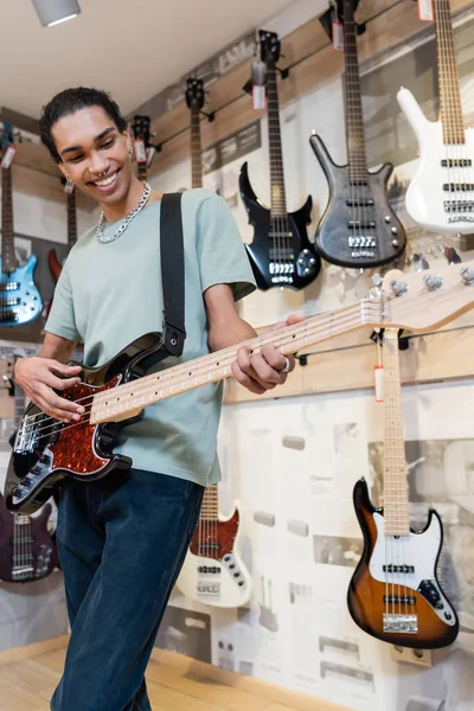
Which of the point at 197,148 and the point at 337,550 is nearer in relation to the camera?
the point at 337,550

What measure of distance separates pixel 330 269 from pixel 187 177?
92 centimetres

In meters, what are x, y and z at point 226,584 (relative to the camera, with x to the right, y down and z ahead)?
(-0.03, 0.77, 2.00)

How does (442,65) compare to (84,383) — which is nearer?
(84,383)

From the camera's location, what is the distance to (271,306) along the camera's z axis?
213cm

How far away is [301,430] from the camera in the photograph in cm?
200

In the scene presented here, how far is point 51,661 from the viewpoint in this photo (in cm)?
242

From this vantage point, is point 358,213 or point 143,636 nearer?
point 143,636

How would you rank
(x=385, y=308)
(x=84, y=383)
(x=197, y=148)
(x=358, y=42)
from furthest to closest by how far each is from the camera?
(x=197, y=148) → (x=358, y=42) → (x=84, y=383) → (x=385, y=308)

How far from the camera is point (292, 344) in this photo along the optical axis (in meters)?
0.87

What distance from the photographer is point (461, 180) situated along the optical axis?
1507 mm

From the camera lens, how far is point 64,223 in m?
2.99

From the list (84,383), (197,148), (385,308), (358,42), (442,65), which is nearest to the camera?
(385,308)

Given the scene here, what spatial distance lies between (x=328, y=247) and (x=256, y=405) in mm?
700

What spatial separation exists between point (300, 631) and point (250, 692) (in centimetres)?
31

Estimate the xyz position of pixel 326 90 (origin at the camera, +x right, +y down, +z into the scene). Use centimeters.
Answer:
(31, -91, 204)

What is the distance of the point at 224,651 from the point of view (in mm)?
2152

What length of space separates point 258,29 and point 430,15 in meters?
0.82

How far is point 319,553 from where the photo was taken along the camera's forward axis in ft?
6.22

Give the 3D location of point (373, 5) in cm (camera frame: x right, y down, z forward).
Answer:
(44, -113, 191)

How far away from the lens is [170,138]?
261cm

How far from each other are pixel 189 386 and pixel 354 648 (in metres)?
1.24

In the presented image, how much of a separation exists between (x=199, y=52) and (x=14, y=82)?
81 cm
